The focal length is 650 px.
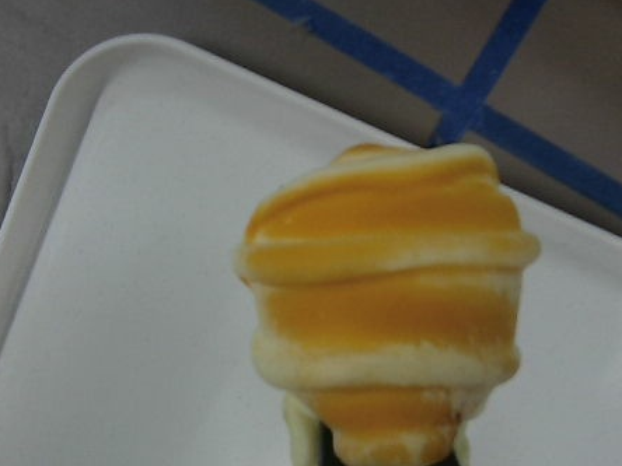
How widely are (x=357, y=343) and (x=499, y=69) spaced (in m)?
0.14

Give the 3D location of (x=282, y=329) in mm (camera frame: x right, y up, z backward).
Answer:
(-5, -18, -121)

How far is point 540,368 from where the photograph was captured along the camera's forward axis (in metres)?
0.23

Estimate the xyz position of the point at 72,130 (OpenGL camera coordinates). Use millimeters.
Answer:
(-82, 35, -226)

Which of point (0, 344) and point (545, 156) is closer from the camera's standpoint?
point (545, 156)

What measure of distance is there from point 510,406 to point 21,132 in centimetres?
19.8

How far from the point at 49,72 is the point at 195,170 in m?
0.06

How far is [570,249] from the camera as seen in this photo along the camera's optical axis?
220 mm

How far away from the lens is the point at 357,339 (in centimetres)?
11.5

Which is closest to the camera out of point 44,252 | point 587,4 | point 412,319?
point 412,319

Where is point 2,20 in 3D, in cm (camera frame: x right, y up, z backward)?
(-10.7, 7.4, -22.7)

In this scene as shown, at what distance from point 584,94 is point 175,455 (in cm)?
19.2

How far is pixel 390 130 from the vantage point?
22.3 cm

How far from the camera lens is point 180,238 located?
230 millimetres

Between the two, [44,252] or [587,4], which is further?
[44,252]

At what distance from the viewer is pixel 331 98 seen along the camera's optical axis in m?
0.22

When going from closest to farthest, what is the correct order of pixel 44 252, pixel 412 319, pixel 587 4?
1. pixel 412 319
2. pixel 587 4
3. pixel 44 252

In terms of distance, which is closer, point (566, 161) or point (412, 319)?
point (412, 319)

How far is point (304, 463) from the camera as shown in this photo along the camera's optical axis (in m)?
0.14

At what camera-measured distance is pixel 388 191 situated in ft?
0.40

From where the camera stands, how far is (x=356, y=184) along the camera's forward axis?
12.2cm
